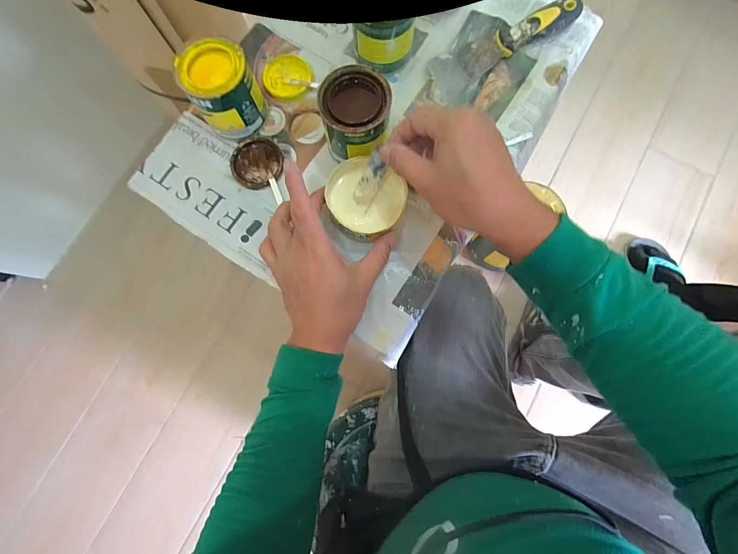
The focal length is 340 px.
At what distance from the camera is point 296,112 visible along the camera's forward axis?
0.408 m

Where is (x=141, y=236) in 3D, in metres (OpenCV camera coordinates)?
(-0.591, -0.105, 0.874)

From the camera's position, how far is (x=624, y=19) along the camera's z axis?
36.33 inches

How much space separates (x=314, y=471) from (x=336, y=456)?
250mm

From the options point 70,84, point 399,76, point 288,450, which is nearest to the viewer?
point 288,450

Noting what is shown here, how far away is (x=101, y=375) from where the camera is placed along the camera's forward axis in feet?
2.854

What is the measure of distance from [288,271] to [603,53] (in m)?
1.125

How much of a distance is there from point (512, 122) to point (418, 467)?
1.432 feet

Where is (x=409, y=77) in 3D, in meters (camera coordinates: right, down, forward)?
(0.050, -0.243, 0.410)

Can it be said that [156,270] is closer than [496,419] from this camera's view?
No

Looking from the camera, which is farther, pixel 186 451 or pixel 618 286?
pixel 186 451

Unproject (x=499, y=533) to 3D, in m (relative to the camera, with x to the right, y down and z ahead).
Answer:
(0.106, 0.207, 0.272)

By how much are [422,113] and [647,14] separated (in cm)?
114.2

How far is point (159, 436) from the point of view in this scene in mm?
850

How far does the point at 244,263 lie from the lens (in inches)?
15.15

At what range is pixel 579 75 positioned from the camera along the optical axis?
93.2 cm

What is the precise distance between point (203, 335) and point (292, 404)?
0.673m

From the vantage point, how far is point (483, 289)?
0.523 m

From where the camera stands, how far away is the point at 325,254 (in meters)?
0.313

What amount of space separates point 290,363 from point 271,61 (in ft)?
1.187

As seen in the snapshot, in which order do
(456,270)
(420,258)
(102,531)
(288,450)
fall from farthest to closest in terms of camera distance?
1. (102,531)
2. (456,270)
3. (420,258)
4. (288,450)

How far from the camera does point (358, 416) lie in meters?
0.555
